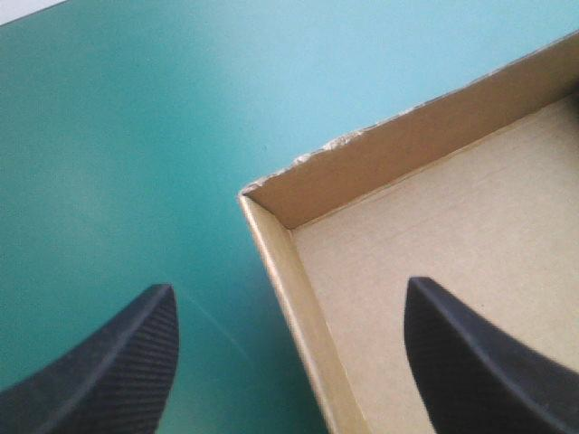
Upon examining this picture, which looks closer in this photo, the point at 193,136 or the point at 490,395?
the point at 490,395

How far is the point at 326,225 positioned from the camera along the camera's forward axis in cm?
28.6

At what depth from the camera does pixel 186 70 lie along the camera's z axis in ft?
1.089

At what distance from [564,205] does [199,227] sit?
227mm

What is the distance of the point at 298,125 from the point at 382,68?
0.232ft

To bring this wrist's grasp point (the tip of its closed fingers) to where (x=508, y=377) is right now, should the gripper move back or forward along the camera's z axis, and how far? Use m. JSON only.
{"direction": "back", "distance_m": 0.048}

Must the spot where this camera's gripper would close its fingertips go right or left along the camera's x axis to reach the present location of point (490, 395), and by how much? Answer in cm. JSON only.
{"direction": "right", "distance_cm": 3.2}

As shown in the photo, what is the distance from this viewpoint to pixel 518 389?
6.8cm

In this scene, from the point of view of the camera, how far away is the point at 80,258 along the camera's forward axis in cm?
30.7

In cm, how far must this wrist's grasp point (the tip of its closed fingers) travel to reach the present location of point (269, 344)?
16.8

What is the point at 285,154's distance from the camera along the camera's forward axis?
0.305m

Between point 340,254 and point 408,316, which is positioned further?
point 340,254

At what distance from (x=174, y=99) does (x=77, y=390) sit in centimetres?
28.0

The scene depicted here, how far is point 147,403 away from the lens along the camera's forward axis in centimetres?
9.7

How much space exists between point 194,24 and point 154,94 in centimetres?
6.2

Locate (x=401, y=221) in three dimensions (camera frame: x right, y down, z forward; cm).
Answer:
(7.2, 1.7, 28.1)

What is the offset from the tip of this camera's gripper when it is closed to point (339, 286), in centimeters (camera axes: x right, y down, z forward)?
(3.1, 2.5, 15.6)

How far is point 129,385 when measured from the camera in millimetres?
89

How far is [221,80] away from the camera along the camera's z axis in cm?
32.6

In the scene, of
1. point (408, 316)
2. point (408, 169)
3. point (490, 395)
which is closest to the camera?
point (490, 395)

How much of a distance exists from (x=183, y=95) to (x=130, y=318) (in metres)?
0.256

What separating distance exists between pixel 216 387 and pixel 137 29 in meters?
0.265

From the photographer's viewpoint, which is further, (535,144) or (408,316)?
(535,144)

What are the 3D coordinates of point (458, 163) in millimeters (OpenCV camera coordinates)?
(109, -20, 285)

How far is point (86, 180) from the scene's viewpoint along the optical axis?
0.321 meters

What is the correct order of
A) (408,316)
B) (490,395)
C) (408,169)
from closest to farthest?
(490,395), (408,316), (408,169)

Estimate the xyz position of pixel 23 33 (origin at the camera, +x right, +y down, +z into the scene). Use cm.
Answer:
(-21.0, -12.9, 36.1)
